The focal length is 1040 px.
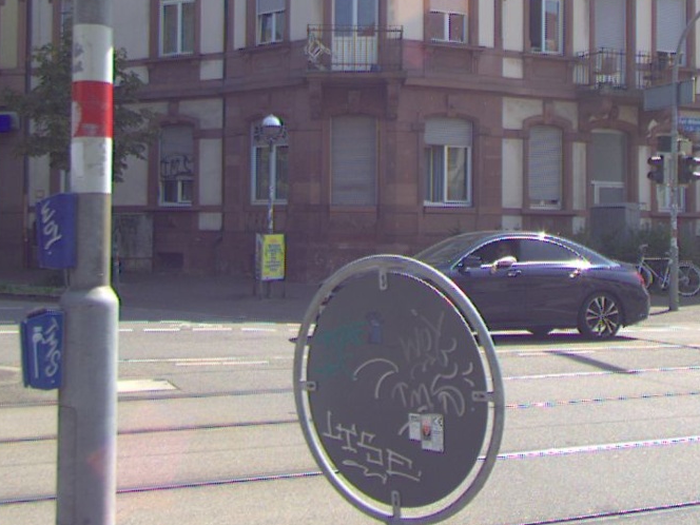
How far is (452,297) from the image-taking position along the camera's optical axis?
13.3 metres

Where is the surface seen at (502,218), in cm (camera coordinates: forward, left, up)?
(2560, -376, 106)

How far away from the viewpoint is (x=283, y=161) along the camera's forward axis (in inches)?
962

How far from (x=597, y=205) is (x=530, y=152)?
84.6 inches

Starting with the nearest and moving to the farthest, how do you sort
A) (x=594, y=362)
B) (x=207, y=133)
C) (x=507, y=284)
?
(x=594, y=362), (x=507, y=284), (x=207, y=133)

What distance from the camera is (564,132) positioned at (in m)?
26.3

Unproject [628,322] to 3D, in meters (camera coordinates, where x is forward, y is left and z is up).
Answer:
(14.06, -3.73, -0.75)

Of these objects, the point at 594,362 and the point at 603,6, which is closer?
the point at 594,362

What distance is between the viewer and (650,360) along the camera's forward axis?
38.4 feet

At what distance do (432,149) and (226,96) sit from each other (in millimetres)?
5312

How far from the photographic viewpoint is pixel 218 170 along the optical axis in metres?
25.9

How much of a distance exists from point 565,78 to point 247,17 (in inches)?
322

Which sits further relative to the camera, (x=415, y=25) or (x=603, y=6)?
(x=603, y=6)

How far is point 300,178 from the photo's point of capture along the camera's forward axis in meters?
24.1

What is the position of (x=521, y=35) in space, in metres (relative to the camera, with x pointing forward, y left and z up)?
(28.50, -4.75, 6.07)

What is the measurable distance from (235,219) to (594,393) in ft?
55.3

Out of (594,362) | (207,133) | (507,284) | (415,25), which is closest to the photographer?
(594,362)

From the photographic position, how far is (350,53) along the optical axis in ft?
79.3

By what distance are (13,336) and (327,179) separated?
37.0 feet

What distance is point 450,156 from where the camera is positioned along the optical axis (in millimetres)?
25468

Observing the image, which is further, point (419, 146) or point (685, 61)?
point (685, 61)

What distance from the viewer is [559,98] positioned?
26.2 m

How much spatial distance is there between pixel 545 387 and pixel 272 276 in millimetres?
11792
